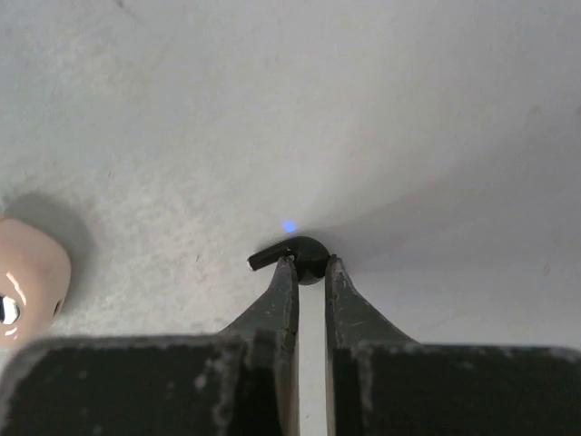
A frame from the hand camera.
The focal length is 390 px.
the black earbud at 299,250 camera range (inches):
5.8
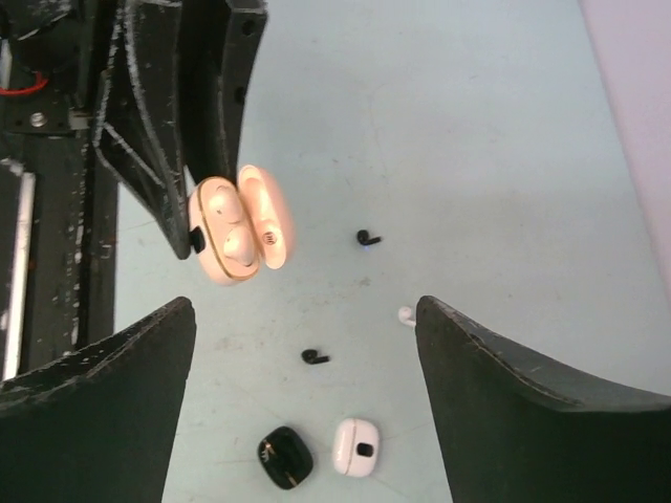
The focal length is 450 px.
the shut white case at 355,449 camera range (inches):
17.4
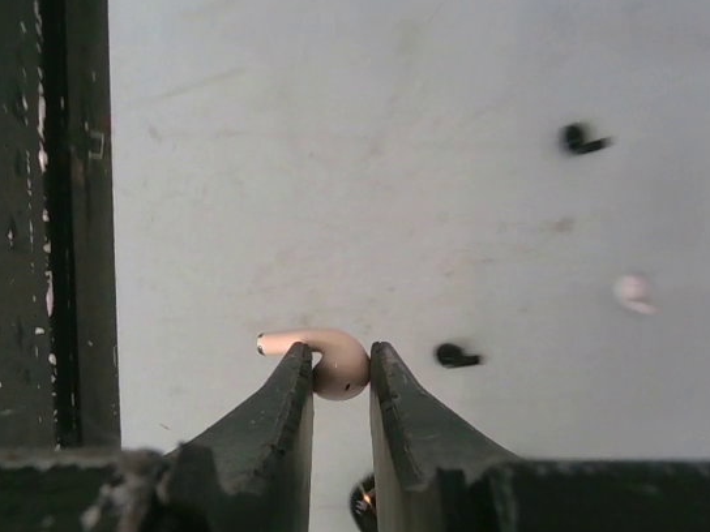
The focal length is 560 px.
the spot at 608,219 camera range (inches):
13.9
